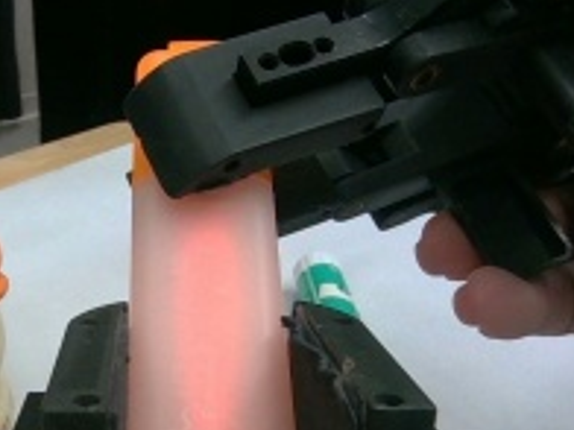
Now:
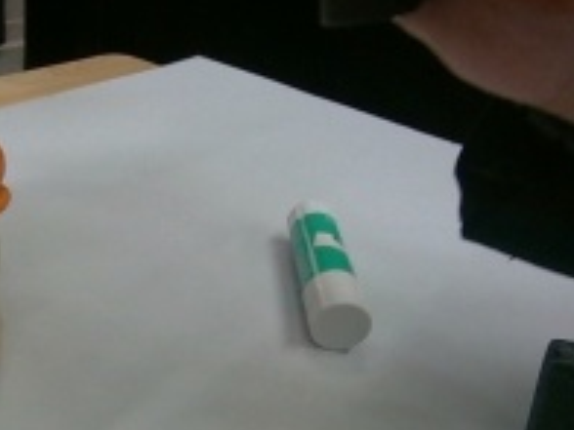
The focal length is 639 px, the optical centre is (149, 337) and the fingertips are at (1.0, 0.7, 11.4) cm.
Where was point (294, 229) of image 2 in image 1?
[300, 282]
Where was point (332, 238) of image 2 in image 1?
[337, 288]
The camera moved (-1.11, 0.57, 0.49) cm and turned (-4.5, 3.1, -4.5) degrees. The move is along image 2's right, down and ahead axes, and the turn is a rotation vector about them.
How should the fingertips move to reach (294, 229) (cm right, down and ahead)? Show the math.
Match in image 1: (300, 282)
Lens distortion: small
Without the rotation = (300, 282) rotated by (4.5, -3.1, 4.5) degrees = (271, 243)
Parallax in x = 271 - 294 = -23 px
Pixels from centre = 271 - 149 = 122 px
Depth = (focal length * move right - pixels from centre * move ahead) / parallax = (639 * (-1.11) - 122 * 0.49) / (-23) = (-709.29 - 59.78) / (-23) = -769.07 / (-23) = 33.4 cm
Right of the camera = (x - centre x) * depth / focal length = (294 - 149) * 33.4 / 639 = 7.6 cm
Down from the camera = (y - centre y) * depth / focal length = (229 - 337) * 33.4 / 639 = -5.6 cm
Offset = (right, down, depth) - fingertips = (7.6, -5.6, 33.4) - (1.0, 0.7, 11.4) = (6.6, -6.3, 22.0) cm
Between the fingers? no
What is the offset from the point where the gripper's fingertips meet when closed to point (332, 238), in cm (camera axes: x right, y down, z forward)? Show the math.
Match in image 1: (337, 288)
Lens distortion: small
Without the rotation = (337, 288) rotated by (4.5, -3.1, 4.5) degrees = (307, 252)
Parallax in x = 307 - 332 = -25 px
Pixels from centre = 307 - 149 = 158 px
Depth = (focal length * move right - pixels from centre * move ahead) / parallax = (639 * (-1.11) - 158 * 0.49) / (-25) = (-709.29 - 77.42) / (-25) = -786.71 / (-25) = 31.5 cm
Right of the camera = (x - centre x) * depth / focal length = (332 - 149) * 31.5 / 639 = 9.0 cm
Down from the camera = (y - centre y) * depth / focal length = (238 - 337) * 31.5 / 639 = -4.9 cm
Offset = (right, down, depth) - fingertips = (9.0, -4.9, 31.5) - (1.0, 0.7, 11.4) = (8.0, -5.6, 20.1) cm
Between the fingers? no
